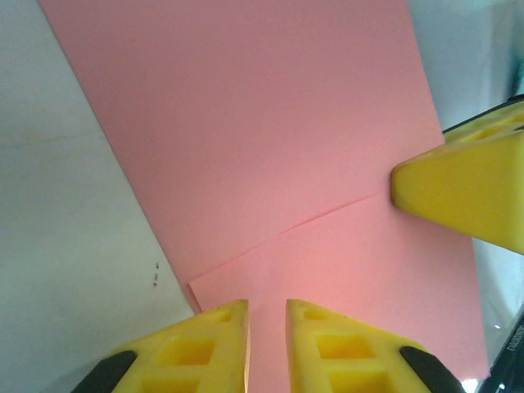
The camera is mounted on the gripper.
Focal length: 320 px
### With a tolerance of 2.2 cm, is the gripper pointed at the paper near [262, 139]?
no

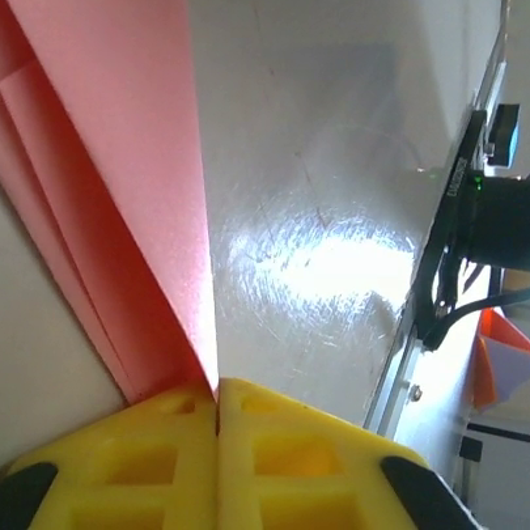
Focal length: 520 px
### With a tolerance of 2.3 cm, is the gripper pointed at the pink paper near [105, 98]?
no

